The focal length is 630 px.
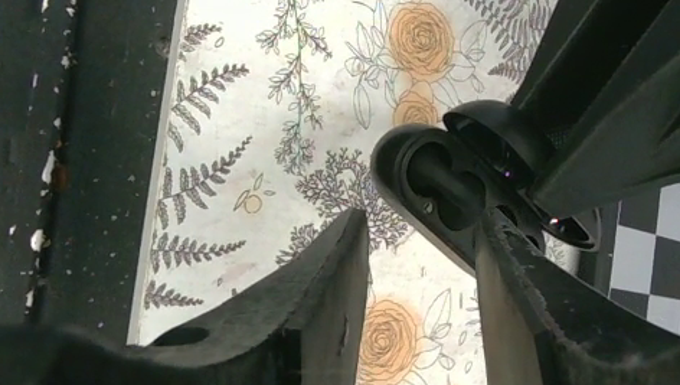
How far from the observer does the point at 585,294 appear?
3.50 inches

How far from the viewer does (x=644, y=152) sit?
0.511ft

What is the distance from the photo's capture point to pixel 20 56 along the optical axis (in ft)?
0.75

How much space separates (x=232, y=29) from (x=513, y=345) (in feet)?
0.69

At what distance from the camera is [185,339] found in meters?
0.08

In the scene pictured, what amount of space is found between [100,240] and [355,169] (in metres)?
0.11

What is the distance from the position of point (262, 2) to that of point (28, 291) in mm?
141

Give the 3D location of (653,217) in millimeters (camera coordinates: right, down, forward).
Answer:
(188, 15, 355)

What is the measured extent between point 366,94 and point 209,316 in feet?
0.70

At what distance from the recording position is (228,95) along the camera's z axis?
0.862 ft

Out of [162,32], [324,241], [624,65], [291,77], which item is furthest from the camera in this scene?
[291,77]

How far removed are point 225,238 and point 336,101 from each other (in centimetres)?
7.7

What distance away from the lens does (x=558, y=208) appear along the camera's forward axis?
0.509 feet

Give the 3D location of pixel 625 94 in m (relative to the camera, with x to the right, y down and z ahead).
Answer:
(0.071, -0.024, 0.145)

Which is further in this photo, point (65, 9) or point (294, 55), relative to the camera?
point (294, 55)

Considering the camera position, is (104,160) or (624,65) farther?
(104,160)

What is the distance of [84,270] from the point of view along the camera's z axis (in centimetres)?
24.2

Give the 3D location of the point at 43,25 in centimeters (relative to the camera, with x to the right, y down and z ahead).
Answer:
(-10.4, -6.0, 23.1)

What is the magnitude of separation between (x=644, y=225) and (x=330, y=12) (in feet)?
0.73

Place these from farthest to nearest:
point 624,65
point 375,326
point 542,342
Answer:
point 375,326 > point 624,65 > point 542,342

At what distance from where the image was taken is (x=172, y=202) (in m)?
0.25

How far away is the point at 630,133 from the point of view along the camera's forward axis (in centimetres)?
15.1

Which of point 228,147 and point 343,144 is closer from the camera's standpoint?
point 228,147
